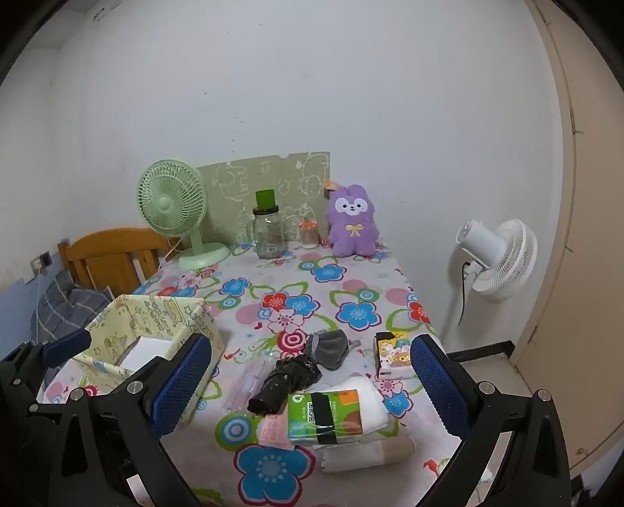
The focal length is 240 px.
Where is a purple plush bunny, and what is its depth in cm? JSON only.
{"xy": [354, 233], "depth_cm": 62.3}
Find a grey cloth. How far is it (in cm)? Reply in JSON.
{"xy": [328, 347], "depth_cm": 30.6}
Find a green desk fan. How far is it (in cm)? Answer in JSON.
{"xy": [172, 197], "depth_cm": 51.3}
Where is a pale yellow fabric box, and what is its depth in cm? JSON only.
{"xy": [172, 319], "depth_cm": 32.8}
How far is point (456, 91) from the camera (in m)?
0.53
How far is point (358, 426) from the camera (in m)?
0.19
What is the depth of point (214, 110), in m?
0.61
